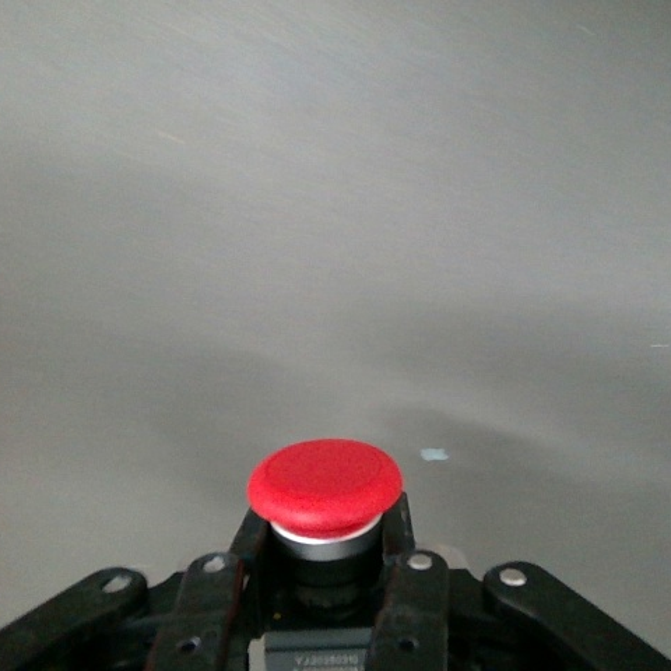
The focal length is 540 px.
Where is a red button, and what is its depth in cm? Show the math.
Pixel: (323, 488)
Edge pixels: (248, 489), (401, 489)
Apparent size = 401 − 248 = 153 px
True size ≈ 3.9 cm
Depth = focal length × true size / apparent size = 540 × 3.9 / 153 = 13.8 cm
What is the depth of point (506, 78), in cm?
21.0
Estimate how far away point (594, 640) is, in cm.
9.1
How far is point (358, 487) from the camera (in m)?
0.133
